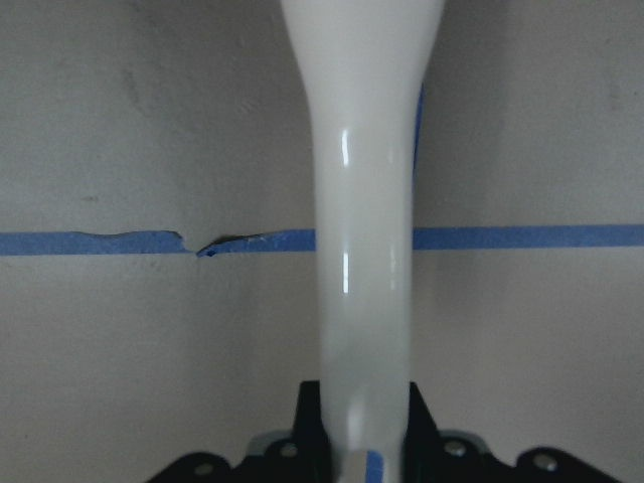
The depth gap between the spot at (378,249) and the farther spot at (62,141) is 0.050 metres.
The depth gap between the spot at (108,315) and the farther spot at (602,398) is 0.036 metres.
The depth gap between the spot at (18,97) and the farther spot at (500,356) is 0.063 metres.
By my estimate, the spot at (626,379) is 0.225 metres from the camera.
